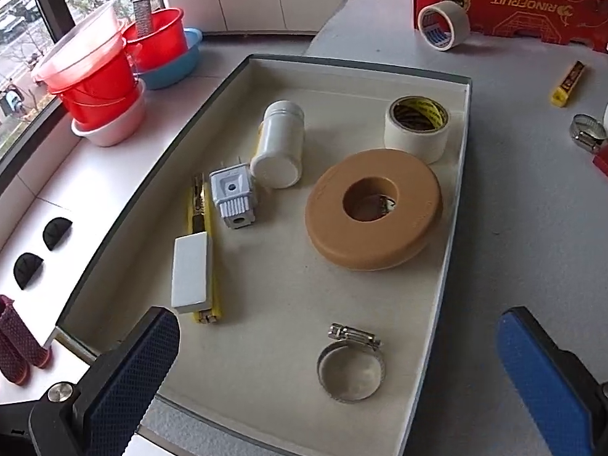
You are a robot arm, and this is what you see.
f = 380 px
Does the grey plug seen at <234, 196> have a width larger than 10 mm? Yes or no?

Yes

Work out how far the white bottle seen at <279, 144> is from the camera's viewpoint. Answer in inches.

About 9.7 in

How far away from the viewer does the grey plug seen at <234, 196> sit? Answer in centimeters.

About 24.4 cm

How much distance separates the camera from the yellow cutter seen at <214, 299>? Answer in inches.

About 8.1 in

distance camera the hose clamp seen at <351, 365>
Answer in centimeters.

About 18.9 cm

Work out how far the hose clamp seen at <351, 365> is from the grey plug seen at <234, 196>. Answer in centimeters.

About 13.0 cm

